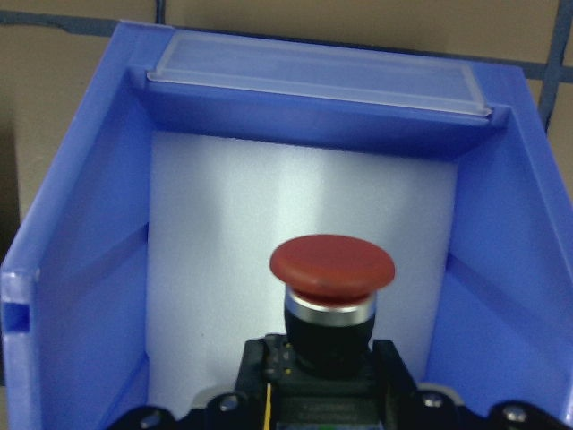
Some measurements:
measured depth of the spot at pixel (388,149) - 229 millimeters
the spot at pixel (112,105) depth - 175 millimeters
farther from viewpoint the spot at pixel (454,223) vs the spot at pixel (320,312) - the spot at pixel (454,223)
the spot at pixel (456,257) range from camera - 233 millimeters
